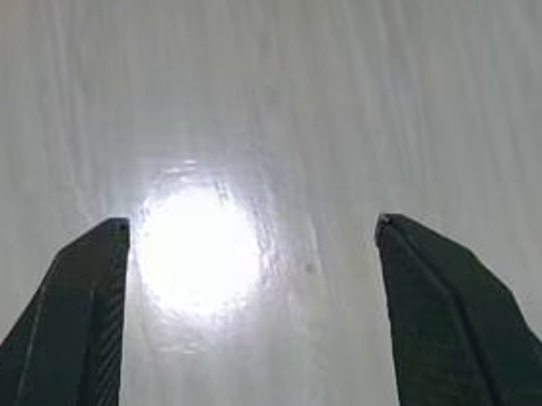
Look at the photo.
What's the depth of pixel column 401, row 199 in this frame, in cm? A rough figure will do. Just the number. 72
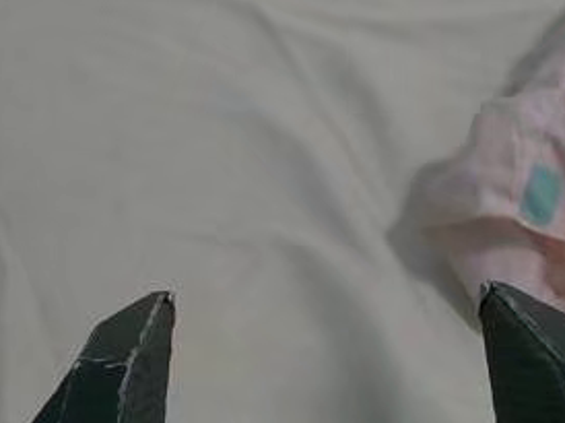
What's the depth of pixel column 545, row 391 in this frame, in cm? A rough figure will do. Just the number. 9
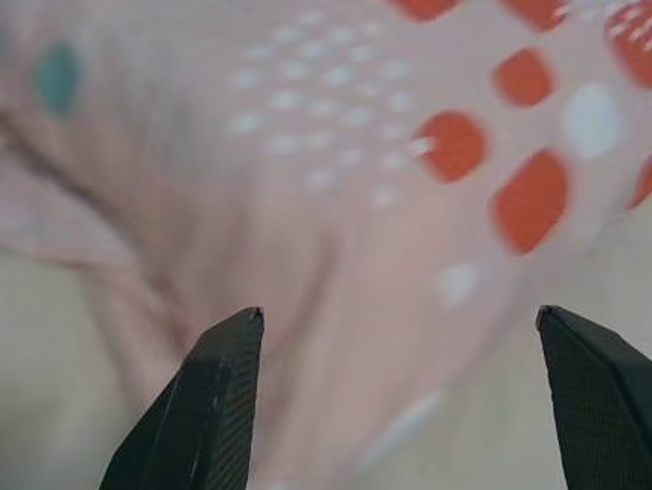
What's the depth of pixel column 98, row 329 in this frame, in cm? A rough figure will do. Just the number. 37
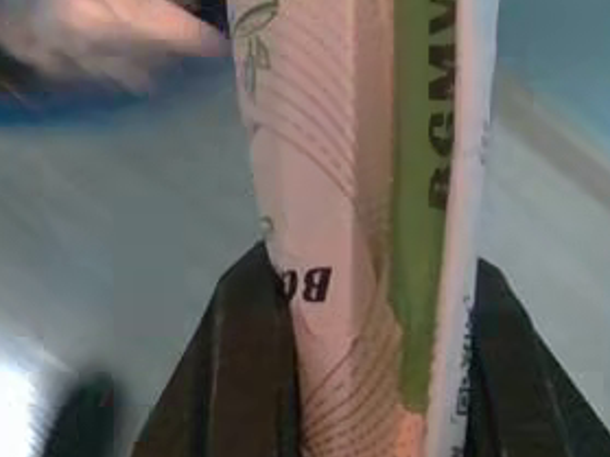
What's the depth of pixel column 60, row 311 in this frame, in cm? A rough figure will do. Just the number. 65
